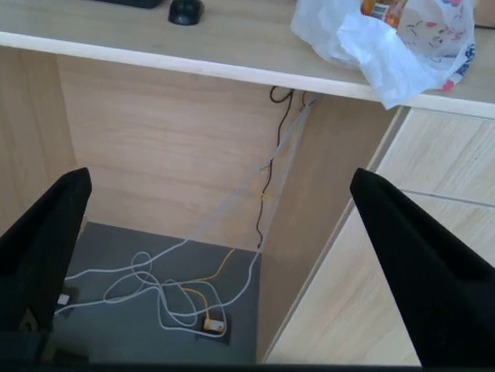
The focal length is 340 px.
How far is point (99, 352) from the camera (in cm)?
110.1
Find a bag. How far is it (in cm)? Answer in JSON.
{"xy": [416, 60], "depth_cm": 36.5}
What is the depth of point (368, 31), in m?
0.37
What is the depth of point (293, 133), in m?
0.99
